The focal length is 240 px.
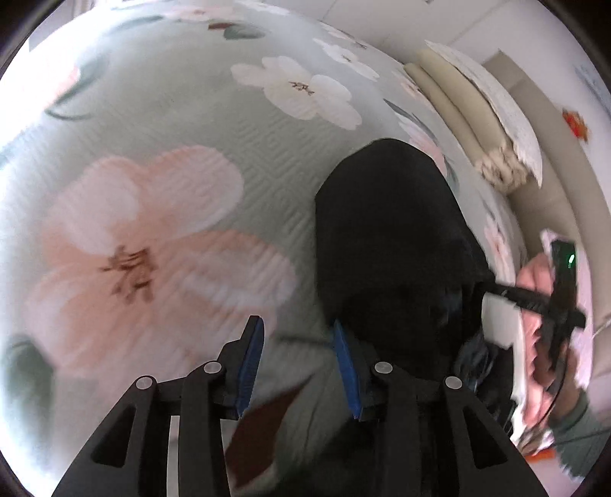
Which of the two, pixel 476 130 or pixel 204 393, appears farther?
pixel 476 130

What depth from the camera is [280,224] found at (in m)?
0.182

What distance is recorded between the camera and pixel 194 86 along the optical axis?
0.623 ft

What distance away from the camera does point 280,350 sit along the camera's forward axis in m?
0.151

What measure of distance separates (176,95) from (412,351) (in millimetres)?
315

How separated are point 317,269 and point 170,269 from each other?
0.108m

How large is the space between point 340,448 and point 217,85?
0.375 meters

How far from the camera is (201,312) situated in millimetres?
136

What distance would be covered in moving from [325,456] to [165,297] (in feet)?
0.537

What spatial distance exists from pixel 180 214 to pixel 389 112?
439mm

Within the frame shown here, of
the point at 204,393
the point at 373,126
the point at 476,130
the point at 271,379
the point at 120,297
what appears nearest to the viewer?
the point at 204,393

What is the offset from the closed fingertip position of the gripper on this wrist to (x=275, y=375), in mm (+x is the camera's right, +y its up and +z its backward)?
(-17, -43, -13)

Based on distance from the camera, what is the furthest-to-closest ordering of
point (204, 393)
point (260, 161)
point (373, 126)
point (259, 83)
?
point (373, 126)
point (259, 83)
point (260, 161)
point (204, 393)

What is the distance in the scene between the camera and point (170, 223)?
14.3 centimetres

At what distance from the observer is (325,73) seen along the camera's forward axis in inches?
12.94

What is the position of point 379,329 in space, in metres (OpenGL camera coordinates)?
(0.052, -0.047, -0.147)

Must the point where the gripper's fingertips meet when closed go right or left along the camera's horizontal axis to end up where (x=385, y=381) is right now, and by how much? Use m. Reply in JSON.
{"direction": "right", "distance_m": 0.029}

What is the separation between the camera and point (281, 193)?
19.2cm

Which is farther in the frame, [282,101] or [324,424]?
[282,101]

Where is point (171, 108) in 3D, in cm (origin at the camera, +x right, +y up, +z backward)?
(-12.6, 14.8, -16.9)

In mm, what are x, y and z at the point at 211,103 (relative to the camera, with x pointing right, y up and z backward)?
(-93, 161, -192)

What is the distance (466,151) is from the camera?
0.630 metres

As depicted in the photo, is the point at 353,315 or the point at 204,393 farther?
the point at 353,315

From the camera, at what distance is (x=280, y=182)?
19.6cm

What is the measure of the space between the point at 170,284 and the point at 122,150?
0.408 ft

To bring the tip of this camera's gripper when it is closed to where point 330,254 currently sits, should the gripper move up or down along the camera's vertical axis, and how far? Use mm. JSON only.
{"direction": "up", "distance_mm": 38}

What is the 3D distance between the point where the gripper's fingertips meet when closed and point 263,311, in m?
0.035
